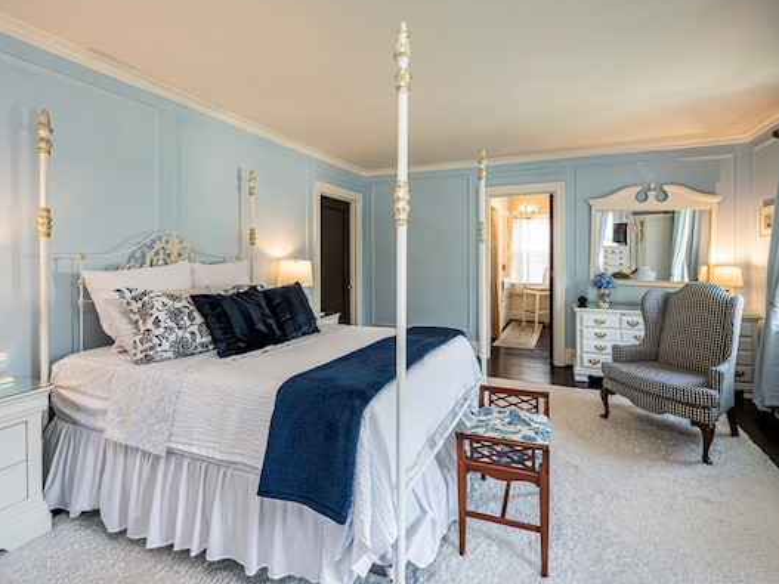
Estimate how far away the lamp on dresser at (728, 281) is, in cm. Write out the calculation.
Edges: (708, 278), (743, 278)
True size ≈ 33.5 cm
Size in the image = 743 − 708 = 35 px
Focal length ≈ 410 px
Distance = focal length × true size ÷ size in the image = 410 × 33.5 ÷ 35 = 392.4 cm
